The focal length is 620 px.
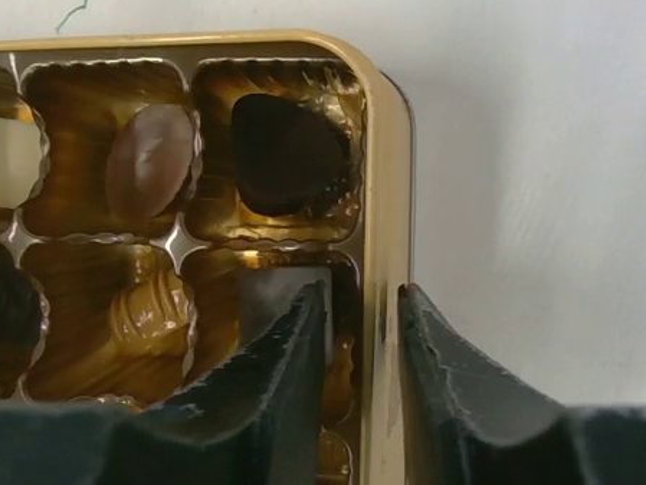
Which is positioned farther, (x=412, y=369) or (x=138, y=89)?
(x=138, y=89)

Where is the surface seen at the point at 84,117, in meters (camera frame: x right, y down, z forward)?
(-0.063, -0.033, 0.169)

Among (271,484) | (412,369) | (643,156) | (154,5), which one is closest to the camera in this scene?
(271,484)

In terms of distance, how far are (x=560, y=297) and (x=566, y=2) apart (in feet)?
0.268

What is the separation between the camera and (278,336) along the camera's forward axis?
0.107m

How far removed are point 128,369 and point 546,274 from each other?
0.121 m

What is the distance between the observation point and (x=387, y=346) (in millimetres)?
148

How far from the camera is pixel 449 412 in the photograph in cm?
7.4

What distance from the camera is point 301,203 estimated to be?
0.523 feet

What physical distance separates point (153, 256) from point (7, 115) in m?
0.059

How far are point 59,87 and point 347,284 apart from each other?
8.8cm

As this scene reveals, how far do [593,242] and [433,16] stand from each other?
78mm

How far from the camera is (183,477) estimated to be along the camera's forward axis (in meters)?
0.047

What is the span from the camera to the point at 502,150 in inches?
6.79

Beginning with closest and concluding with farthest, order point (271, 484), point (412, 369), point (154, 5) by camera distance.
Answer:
1. point (271, 484)
2. point (412, 369)
3. point (154, 5)

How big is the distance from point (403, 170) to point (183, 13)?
0.289 feet

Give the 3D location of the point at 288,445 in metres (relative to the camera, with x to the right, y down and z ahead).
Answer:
(-0.004, 0.027, 0.085)

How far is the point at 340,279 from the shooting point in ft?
0.518

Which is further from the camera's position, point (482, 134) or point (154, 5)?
point (154, 5)

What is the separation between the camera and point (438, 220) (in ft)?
0.592

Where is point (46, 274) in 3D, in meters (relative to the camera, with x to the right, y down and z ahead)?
(-0.073, 0.008, 0.171)

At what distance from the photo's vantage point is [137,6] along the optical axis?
19.9 cm
